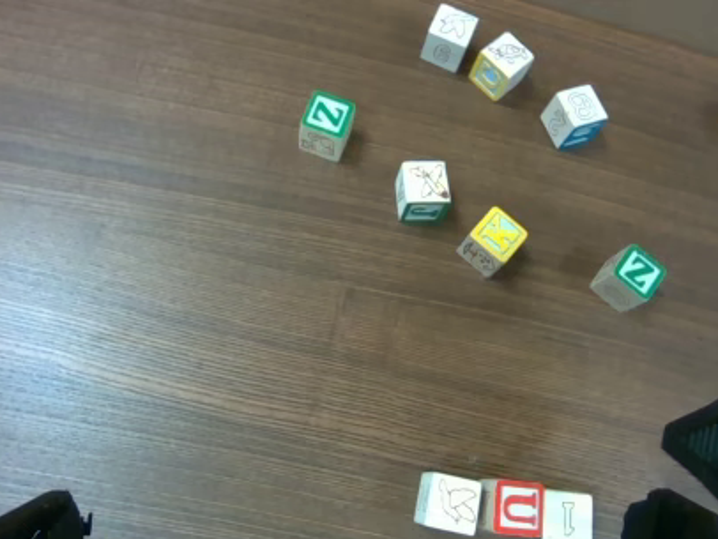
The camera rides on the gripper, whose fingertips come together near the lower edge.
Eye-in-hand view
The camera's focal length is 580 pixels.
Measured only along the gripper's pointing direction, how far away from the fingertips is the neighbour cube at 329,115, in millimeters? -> 334
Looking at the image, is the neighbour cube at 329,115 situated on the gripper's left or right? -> left
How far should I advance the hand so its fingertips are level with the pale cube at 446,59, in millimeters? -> 403
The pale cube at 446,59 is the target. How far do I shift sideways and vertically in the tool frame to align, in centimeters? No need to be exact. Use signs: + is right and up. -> [+6, +6]
